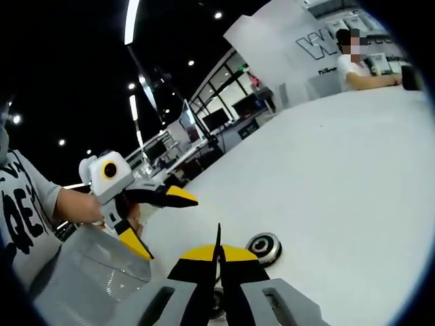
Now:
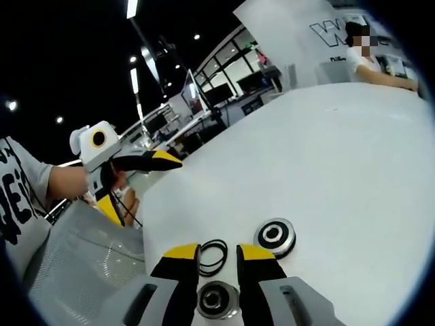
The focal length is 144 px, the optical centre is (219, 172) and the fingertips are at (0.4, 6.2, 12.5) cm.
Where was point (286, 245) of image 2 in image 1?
[272, 254]
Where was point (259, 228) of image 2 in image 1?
[249, 242]
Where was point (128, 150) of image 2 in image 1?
[140, 183]
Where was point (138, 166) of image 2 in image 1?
[152, 200]
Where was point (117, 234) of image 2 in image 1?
[124, 256]
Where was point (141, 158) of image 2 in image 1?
[155, 193]
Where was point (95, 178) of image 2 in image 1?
[110, 211]
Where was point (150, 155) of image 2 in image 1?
[164, 191]
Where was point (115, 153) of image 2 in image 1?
[128, 185]
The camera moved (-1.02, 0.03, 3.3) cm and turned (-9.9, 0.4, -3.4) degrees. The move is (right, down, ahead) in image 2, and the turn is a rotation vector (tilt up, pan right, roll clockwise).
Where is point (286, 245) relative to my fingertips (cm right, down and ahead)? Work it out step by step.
In image 1: (272, 254)
Lens distortion: too large to triangulate
Depth ~ 10.9 cm
Right of the camera ~ 6.2 cm
Down from the camera ~ 6.7 cm
From the fingertips = (right, down, depth) - fingertips = (6.2, 6.7, 10.9) - (0.4, 6.2, 12.5) = (5.8, 0.5, -1.6) cm
Between the fingers? no
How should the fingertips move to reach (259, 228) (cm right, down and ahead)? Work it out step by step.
In image 1: (249, 242)
Lens distortion: small
Corrected for the turn = (249, 242) rotated by (9.9, -0.4, 3.4) degrees = (243, 215)
Shift in x = 243 - 259 = -16 px
Pixels from centre = 243 - 219 = 24 px
Depth = (focal length * move right - pixels from centre * move ahead) / shift = (144 * (-1.02) - 24 * 3.3) / (-16) = (-146.88 - 79.2) / (-16) = -226.08 / (-16) = 14.1 cm
Right of the camera ~ 4.3 cm
Down from the camera ~ 6.0 cm
From the fingertips = (right, down, depth) - fingertips = (4.3, 6.0, 14.1) - (0.4, 6.2, 12.5) = (3.9, -0.2, 1.6) cm
Between the fingers? no
